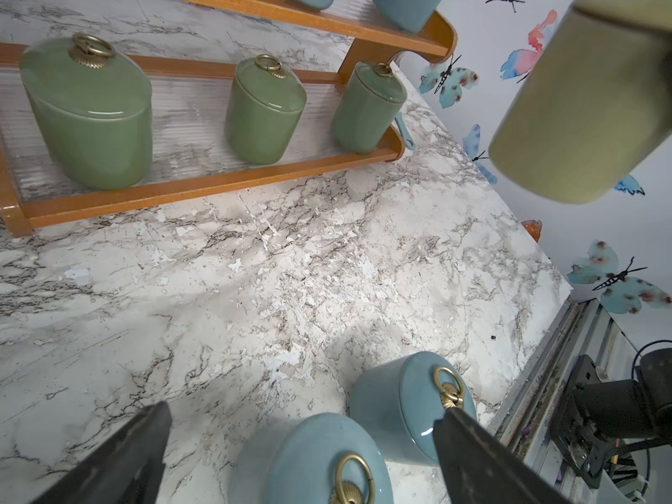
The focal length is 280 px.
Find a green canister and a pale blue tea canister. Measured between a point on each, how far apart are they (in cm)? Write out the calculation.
Green canister: pixel (376, 95), depth ≈ 35.4 cm
Pale blue tea canister: pixel (316, 455), depth ≈ 14.7 cm
Offset across the image ≈ 29.8 cm
Depth offset = 35.4 − 14.7 = 20.7 cm
Distance = √(offset across the image² + depth offset²) = √(29.8² + 20.7²) = 36.3 cm
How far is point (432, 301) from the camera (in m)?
0.374
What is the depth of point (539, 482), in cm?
6.3
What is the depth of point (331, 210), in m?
0.373
